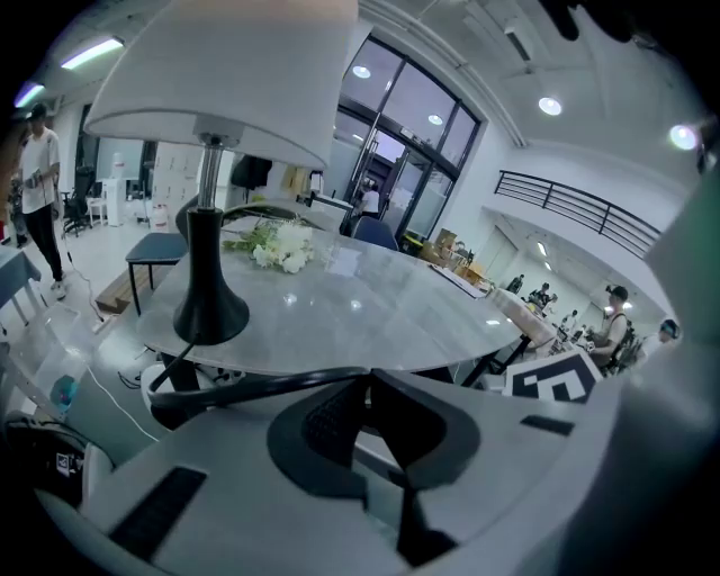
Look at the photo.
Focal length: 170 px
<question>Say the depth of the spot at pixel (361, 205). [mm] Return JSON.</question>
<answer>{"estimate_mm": 3397}</answer>
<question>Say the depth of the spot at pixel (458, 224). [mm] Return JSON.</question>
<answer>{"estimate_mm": 4040}</answer>
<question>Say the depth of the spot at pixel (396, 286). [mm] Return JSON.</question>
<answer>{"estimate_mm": 483}</answer>
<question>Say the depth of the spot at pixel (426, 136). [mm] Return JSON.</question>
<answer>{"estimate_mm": 2933}</answer>
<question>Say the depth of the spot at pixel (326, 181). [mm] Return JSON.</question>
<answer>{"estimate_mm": 2907}</answer>
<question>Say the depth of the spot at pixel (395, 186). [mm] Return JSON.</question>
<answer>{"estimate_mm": 3418}</answer>
